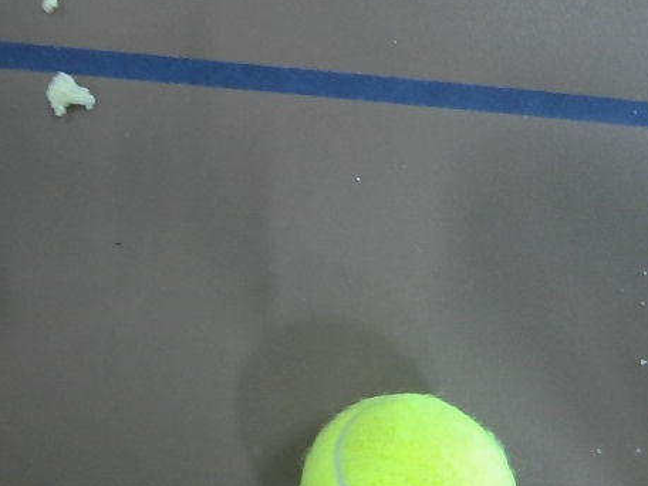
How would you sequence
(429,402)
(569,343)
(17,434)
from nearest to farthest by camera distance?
(429,402) → (17,434) → (569,343)

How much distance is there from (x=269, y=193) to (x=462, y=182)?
0.07 m

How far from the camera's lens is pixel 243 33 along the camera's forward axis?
0.24 m

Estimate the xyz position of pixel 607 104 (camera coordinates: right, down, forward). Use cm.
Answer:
(10.8, -5.3, 25.8)

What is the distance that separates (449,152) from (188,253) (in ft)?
0.34

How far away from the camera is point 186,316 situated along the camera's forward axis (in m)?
0.24

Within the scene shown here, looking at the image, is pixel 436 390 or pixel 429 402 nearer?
pixel 429 402

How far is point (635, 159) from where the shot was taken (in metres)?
0.26

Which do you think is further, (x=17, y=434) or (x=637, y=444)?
(x=637, y=444)

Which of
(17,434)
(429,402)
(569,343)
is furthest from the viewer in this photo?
(569,343)

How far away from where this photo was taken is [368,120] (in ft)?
0.81

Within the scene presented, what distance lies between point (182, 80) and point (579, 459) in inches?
8.11

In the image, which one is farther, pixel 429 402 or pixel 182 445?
pixel 182 445

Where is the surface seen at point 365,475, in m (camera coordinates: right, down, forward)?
(0.012, 0.066, 0.192)

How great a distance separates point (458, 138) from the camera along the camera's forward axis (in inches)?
9.88

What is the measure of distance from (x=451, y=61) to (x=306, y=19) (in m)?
0.06

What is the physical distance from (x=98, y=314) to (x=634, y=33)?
0.23 m

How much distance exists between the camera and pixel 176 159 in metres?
0.24

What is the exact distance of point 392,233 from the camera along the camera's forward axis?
249mm

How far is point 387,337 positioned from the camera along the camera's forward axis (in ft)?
0.82

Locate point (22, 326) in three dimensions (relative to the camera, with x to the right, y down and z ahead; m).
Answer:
(-0.109, 0.030, 0.233)

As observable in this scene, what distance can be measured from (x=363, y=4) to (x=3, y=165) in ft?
0.48

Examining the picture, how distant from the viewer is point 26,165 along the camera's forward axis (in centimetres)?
23.1
